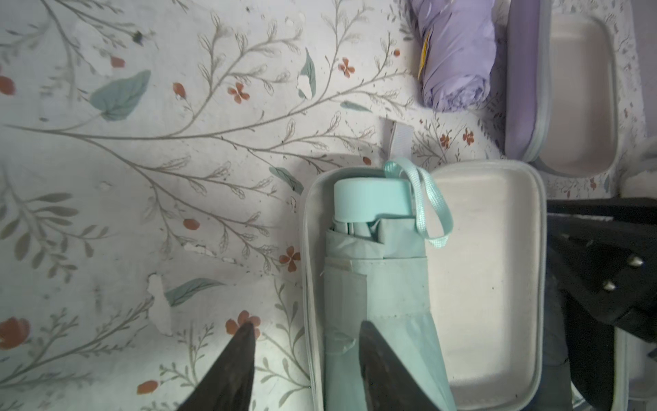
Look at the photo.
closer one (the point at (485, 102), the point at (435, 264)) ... the point at (435, 264)
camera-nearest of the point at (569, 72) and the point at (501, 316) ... the point at (501, 316)
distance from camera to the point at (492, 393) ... 18.4 cm
